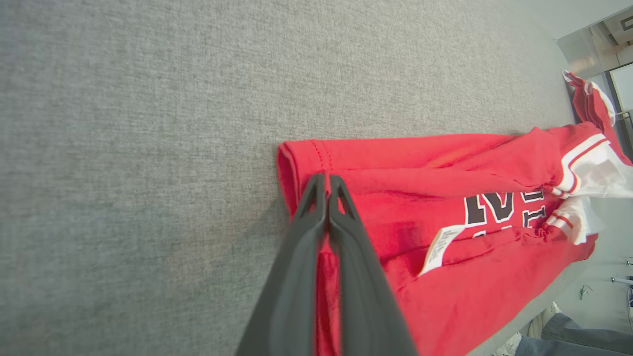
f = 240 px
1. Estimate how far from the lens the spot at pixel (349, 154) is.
Approximately 5.0 in.
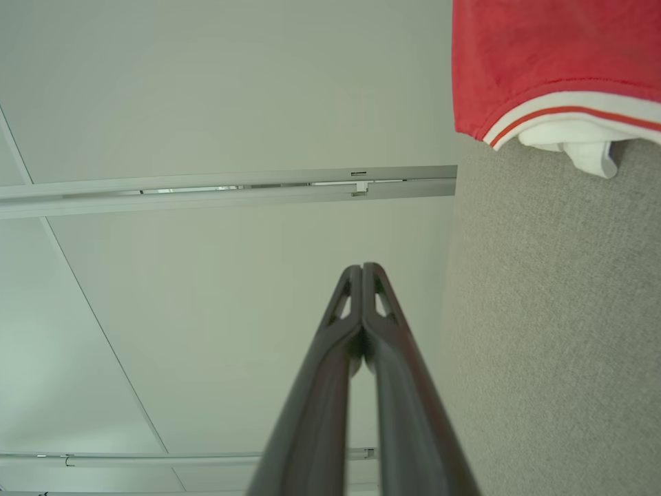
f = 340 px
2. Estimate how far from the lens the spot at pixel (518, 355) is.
Approximately 9.1 in.
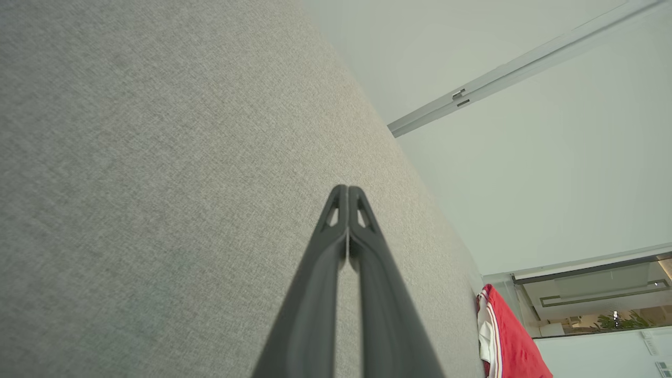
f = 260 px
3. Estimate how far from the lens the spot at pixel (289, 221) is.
Approximately 7.7 in.
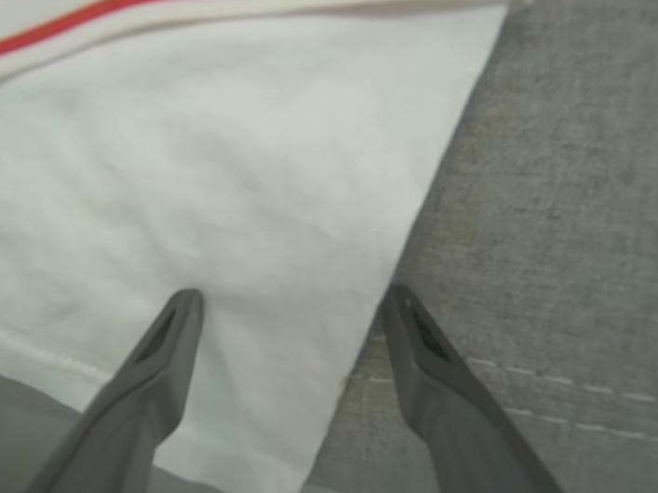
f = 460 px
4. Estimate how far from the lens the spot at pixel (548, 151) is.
Approximately 3.5 in.
